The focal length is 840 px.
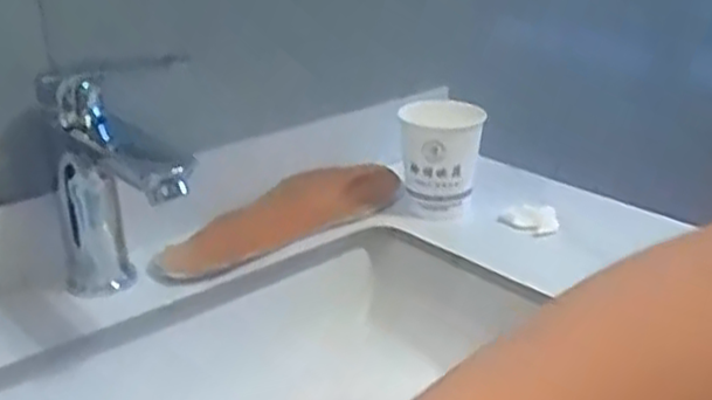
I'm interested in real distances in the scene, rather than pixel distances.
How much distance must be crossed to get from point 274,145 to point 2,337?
34.3cm

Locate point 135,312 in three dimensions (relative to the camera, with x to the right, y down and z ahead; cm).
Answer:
(-15.1, 7.7, 57.5)

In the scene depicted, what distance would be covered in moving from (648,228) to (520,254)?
4.42 inches

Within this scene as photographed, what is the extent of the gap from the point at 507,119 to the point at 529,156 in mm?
44

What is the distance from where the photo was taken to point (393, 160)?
2.545 feet

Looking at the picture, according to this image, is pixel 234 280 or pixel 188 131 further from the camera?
pixel 188 131

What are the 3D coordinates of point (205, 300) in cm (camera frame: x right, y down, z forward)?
(-11.0, 7.3, 61.4)

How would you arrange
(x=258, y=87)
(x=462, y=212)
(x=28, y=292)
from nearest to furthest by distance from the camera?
(x=28, y=292)
(x=462, y=212)
(x=258, y=87)

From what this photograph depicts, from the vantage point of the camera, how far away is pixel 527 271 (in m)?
0.678

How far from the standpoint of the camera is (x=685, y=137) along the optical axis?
662 mm

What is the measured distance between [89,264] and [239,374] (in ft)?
0.436

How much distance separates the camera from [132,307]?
58.0 cm

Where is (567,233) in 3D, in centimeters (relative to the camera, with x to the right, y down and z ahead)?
(17.4, 2.7, 68.6)

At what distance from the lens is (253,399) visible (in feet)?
2.022

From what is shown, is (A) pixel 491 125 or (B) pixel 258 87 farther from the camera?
(B) pixel 258 87

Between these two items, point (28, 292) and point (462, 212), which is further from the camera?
point (462, 212)

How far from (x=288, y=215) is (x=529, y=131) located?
0.237 metres

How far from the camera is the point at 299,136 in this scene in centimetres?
80.2

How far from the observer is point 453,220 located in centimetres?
69.9

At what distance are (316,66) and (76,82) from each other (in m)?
0.373

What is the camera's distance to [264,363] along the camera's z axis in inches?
24.75

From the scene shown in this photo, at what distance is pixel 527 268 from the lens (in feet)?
2.224

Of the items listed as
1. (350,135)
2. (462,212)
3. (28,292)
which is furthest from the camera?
(350,135)
